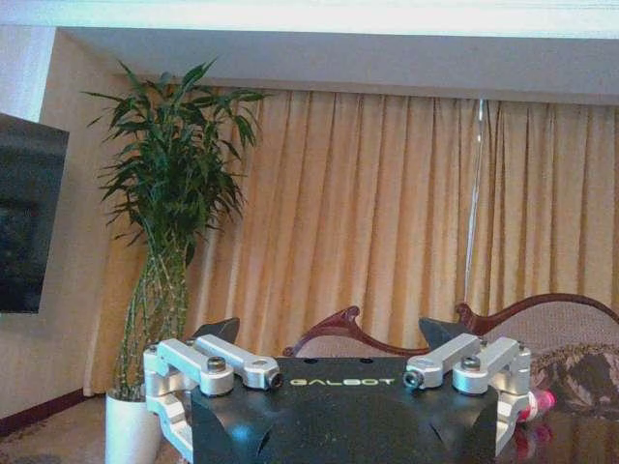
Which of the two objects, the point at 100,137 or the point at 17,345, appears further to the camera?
the point at 100,137

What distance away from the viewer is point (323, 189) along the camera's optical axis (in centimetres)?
265.1

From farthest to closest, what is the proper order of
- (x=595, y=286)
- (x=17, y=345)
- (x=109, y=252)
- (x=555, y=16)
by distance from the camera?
1. (x=109, y=252)
2. (x=595, y=286)
3. (x=17, y=345)
4. (x=555, y=16)

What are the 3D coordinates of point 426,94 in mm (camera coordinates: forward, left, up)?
(2563, -776, 965)

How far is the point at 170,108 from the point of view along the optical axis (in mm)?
1998

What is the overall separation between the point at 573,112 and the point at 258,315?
99.69 inches

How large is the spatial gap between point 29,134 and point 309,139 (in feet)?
5.34

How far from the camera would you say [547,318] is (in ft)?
6.11

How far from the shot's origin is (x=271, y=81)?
2.60 meters

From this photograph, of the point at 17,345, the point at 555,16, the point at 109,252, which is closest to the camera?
the point at 555,16

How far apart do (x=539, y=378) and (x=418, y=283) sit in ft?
3.17

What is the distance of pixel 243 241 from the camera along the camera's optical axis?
2664 mm

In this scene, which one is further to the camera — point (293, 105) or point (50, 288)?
point (293, 105)

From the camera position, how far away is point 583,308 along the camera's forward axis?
186.7 cm

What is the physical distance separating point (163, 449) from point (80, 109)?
6.747ft

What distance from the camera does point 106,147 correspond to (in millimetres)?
2601

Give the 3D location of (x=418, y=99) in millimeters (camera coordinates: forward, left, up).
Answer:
(2647, -747, 962)

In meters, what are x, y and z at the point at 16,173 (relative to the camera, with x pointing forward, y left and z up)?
(1.832, 1.428, 0.308)

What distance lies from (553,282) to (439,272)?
0.73 meters

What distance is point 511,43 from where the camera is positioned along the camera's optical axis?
1849 mm

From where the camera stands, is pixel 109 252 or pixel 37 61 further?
pixel 109 252

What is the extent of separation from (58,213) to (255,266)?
1.24 meters

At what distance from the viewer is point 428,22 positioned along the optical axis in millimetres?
1861
